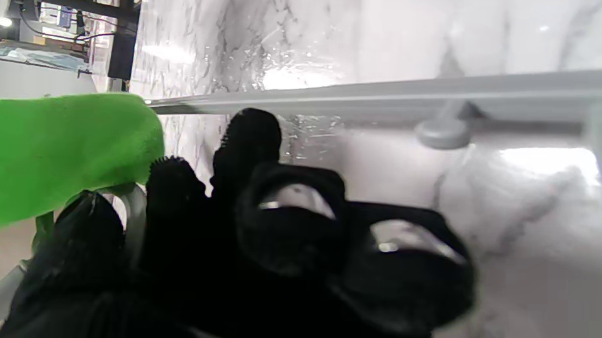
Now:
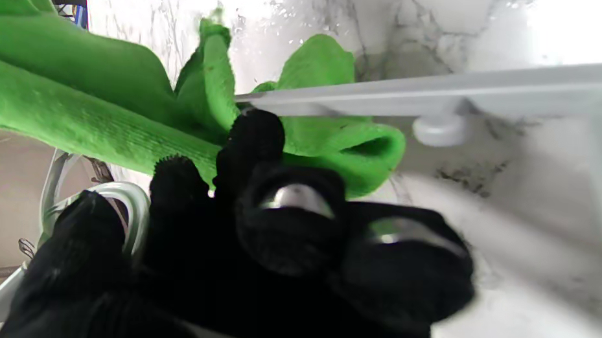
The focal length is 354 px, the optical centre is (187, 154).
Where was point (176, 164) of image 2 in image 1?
on the gripper
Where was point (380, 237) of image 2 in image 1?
on the gripper
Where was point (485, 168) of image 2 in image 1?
out of view
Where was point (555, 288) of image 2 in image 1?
out of view
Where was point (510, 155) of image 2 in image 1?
out of view
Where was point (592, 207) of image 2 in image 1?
out of view
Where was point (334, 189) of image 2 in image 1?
on the gripper
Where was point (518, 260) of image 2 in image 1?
out of view
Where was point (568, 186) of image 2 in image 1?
out of view
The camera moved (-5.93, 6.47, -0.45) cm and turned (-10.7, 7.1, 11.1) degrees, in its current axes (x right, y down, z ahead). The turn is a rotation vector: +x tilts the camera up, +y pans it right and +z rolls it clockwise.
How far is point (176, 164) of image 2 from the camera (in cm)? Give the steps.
Match in image 1: it moves with the camera, so can't triangulate
Depth by eye ≈ 12.1 cm
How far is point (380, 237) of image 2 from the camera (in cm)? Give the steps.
Match in image 1: it moves with the camera, so can't triangulate
Depth by eye ≈ 6.7 cm
